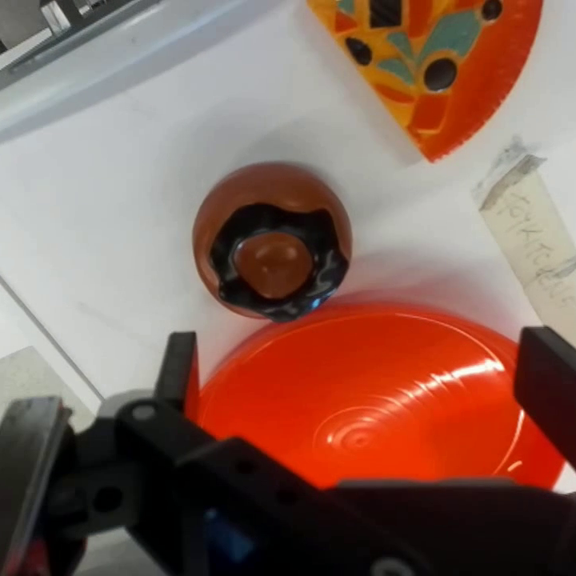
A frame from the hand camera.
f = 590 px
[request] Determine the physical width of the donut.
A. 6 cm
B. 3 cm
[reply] A. 6 cm
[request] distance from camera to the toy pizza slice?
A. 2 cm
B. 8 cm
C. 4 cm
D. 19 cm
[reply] D. 19 cm
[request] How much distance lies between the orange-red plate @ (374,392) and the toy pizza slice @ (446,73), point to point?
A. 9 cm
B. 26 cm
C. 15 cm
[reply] C. 15 cm
